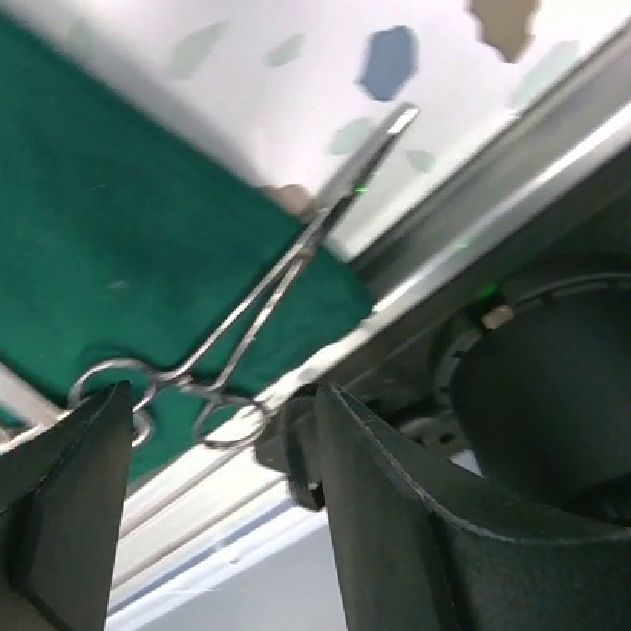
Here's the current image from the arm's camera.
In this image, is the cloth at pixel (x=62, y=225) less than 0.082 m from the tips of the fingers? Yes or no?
yes
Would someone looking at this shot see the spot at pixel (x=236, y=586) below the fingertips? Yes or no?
yes
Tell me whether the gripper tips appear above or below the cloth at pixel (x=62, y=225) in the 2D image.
below
